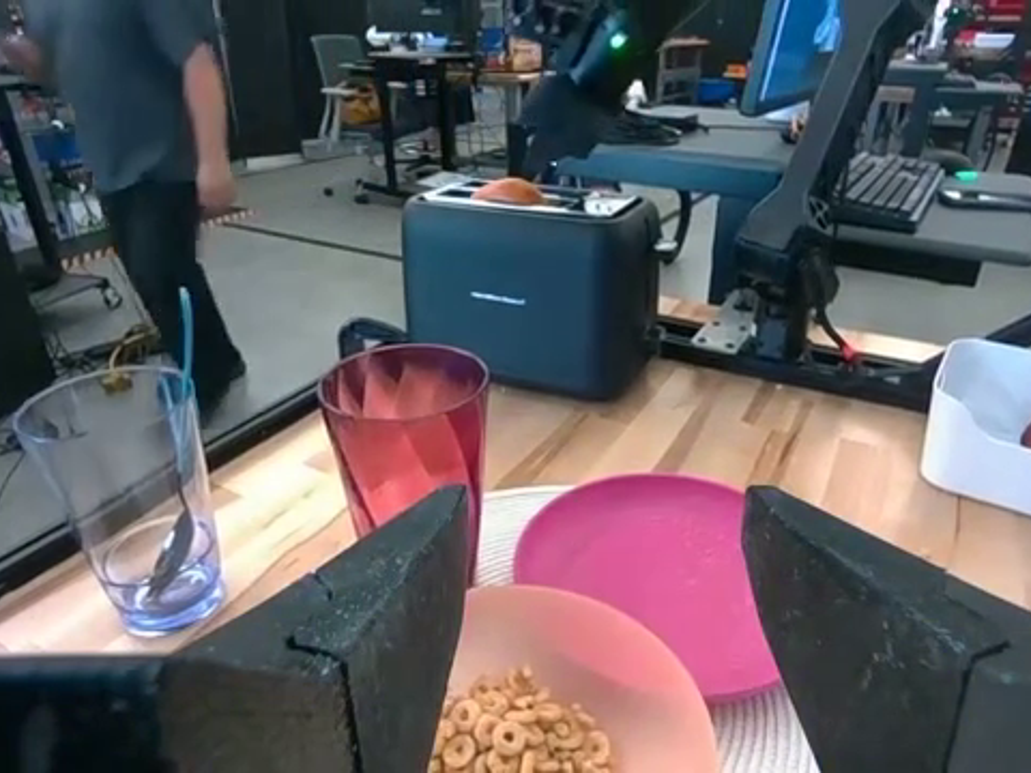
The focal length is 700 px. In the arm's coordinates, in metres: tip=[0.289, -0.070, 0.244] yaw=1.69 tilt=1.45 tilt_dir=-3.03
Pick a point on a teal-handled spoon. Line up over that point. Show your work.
Teal-handled spoon: pixel (185, 387)
Spot straight below the gripper: below the image
Offset right in the image ≈ -0.207 m
Offset up in the image ≈ 0.259 m
Image right, in the arm's axes = (cos(yaw), sin(yaw)) = (cos(1.69), sin(1.69)) = (-0.119, 0.993)
Image up, in the arm's axes = (-sin(yaw), cos(yaw)) = (-0.993, -0.119)
Move = offset right * image right + offset up * image up = -0.207 * (-0.119, 0.993) + 0.259 * (-0.993, -0.119) = (-0.233, -0.236) m
New position = tip + move = (0.289, -0.070) + (-0.233, -0.236) = (0.056, -0.306) m
Distance to move = sqrt((-0.233)^2 + (-0.236)^2) = 0.332 m
Lined up before moving (within 0.02 m)? 0.332 >= 0.02, so no
